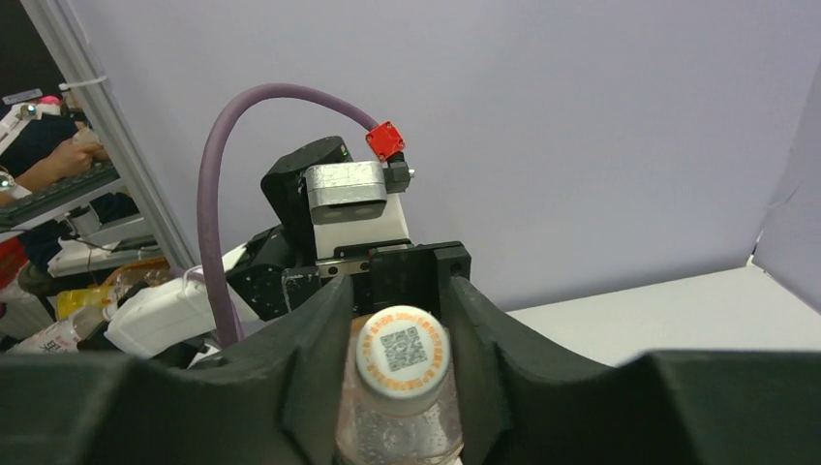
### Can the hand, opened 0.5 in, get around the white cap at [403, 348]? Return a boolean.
false

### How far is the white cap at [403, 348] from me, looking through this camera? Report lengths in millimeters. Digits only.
127

